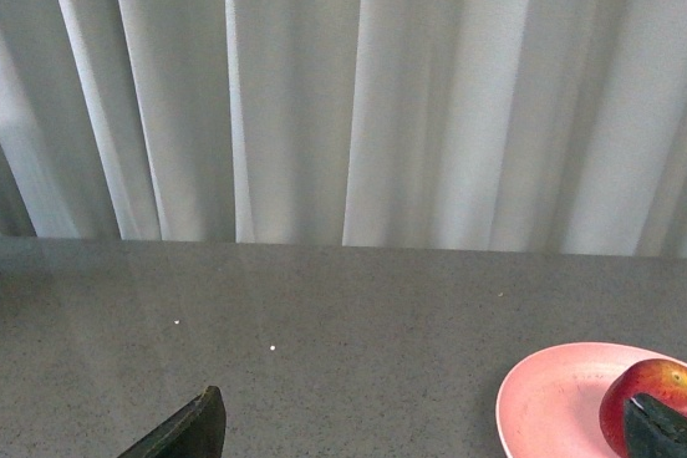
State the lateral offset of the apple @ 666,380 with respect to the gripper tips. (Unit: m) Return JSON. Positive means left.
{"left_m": -0.203}
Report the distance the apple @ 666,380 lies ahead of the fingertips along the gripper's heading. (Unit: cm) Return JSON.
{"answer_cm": 20.3}
